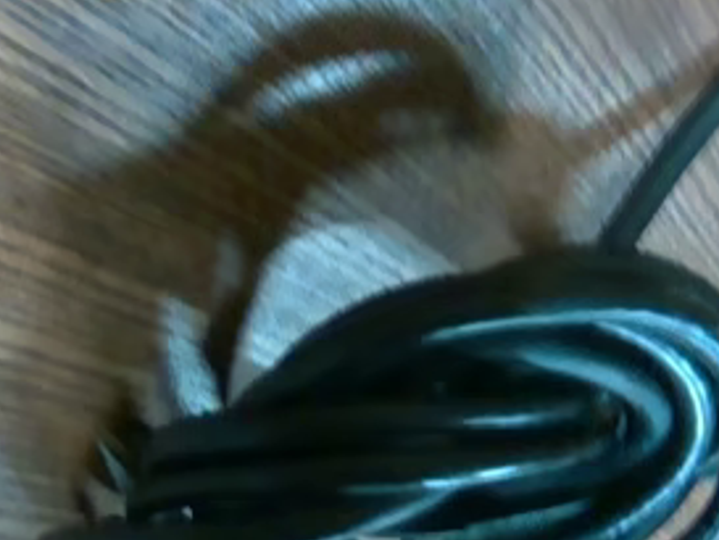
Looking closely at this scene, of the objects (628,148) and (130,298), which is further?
(628,148)

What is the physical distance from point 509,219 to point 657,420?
39 mm

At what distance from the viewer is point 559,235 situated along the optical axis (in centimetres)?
14.4

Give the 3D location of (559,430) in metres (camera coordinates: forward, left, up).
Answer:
(0.106, -0.025, -0.020)

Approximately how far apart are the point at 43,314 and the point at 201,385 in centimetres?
2.9

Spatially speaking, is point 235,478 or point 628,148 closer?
point 235,478

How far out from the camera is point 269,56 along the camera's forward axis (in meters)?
0.10

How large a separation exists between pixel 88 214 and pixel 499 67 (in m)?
0.06

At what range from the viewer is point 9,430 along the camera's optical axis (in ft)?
0.38

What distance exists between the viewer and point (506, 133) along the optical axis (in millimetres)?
123

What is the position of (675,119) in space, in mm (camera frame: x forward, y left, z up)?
(138, -50, 23)

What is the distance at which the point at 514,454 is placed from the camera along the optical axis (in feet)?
0.34

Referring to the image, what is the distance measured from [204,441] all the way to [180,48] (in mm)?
46

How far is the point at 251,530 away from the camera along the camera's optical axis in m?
0.10

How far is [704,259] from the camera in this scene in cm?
16.9

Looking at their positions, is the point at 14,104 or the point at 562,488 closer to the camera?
the point at 14,104

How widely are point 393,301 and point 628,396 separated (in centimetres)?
3.3

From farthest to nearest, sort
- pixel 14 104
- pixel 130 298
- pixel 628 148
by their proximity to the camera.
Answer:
pixel 628 148, pixel 130 298, pixel 14 104

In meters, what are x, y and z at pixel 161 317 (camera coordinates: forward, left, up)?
(0.116, 0.027, -0.007)

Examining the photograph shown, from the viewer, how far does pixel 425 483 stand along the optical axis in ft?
0.32

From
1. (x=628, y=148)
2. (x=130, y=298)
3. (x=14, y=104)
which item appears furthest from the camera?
(x=628, y=148)

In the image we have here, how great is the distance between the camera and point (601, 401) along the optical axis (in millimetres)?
109

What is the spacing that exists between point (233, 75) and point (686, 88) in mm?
74
